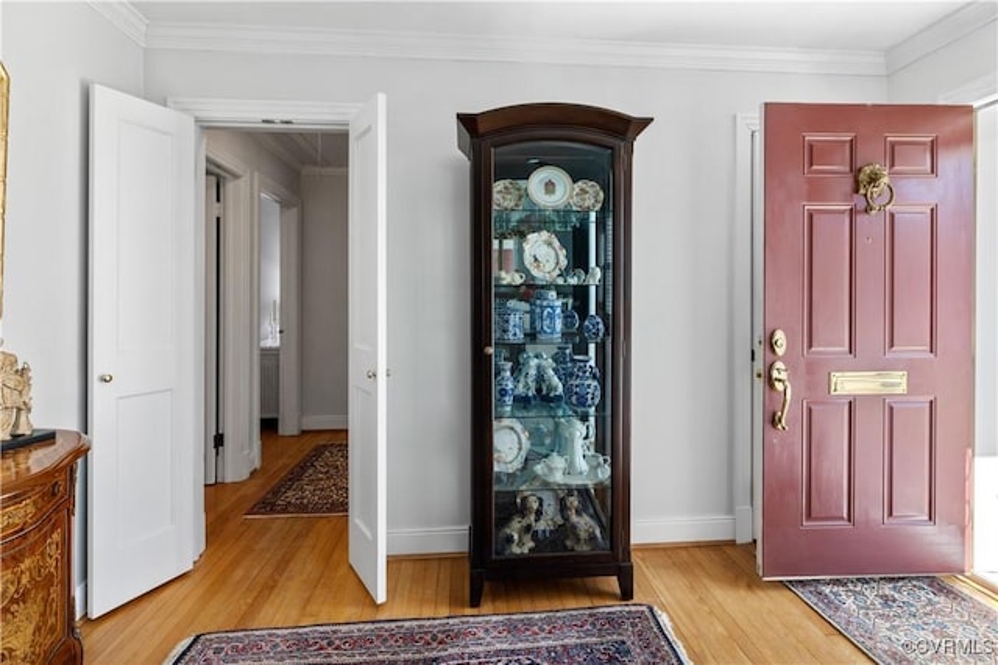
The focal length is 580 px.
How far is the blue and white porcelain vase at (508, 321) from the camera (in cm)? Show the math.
Opposite edges: (511, 299), (511, 342)
Real size ≈ 17.8 cm
Size in pixels = 342 - 299 = 43 px
Distance from the camera = focal length * real size / size in pixels = 580 * 17.8 / 43 = 240.1 cm
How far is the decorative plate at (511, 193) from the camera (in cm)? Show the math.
Opposite edges: (492, 194), (526, 194)
Real size ≈ 14.0 cm
Size in pixels = 526 - 492 = 34 px
Distance from the camera = focal length * real size / size in pixels = 580 * 14.0 / 34 = 238.8 cm
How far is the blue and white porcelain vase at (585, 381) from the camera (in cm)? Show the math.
Opposite edges: (583, 356), (582, 414)
Real size ≈ 24.7 cm
Size in pixels = sqrt((583 - 582)^2 + (414 - 356)^2) = 58 px
Distance from the camera = focal length * real size / size in pixels = 580 * 24.7 / 58 = 247.0 cm
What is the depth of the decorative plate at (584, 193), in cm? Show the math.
Opposite edges: (570, 195), (604, 195)
Real size ≈ 14.2 cm
Size in pixels = 604 - 570 = 34 px
Distance from the camera = focal length * real size / size in pixels = 580 * 14.2 / 34 = 242.2 cm
